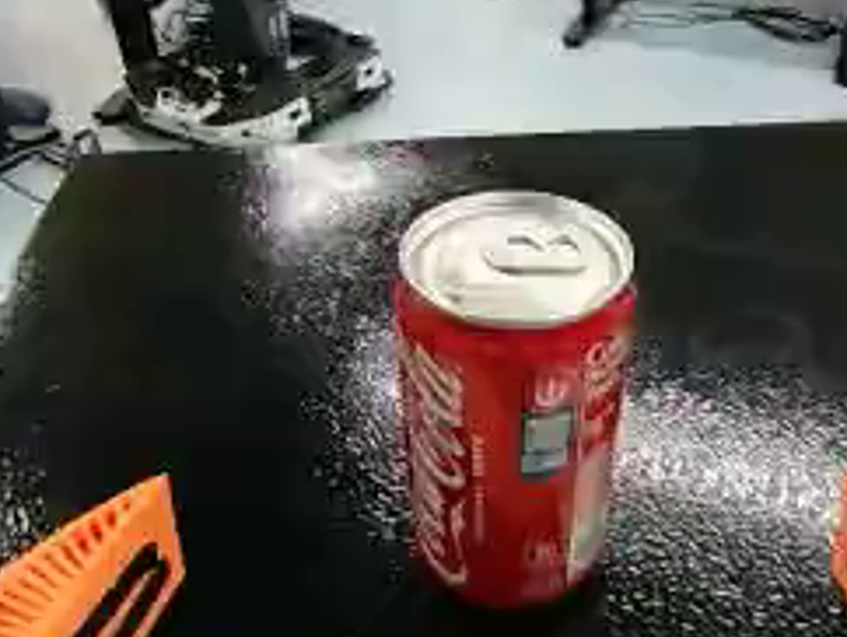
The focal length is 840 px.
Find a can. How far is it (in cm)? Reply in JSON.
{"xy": [516, 281], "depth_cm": 18.9}
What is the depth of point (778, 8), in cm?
300.4
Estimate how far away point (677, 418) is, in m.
0.298
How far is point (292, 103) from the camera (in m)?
2.144
